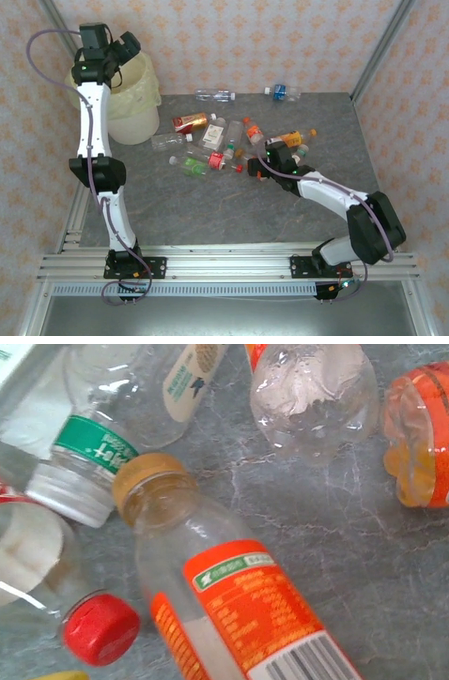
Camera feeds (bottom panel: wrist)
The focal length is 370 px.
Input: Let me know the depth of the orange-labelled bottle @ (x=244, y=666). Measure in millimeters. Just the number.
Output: 120
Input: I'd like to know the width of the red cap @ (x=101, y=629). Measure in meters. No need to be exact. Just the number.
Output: 0.03
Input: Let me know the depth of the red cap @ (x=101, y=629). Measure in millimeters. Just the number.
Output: 152
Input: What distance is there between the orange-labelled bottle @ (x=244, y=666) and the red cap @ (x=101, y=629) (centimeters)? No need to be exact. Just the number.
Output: 7
